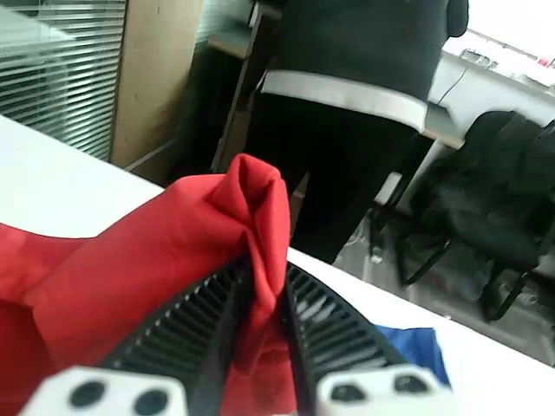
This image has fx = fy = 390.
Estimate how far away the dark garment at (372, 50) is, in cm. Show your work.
True size ~ 30.4 cm
Edge pixels: (277, 50), (440, 50)
Apparent size = 440 - 277 = 163 px
Distance = focal length * true size / apparent size = 390 * 30.4 / 163 = 72.7 cm
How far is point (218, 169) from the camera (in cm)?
219.2
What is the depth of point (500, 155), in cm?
182.0
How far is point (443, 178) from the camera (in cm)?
195.0
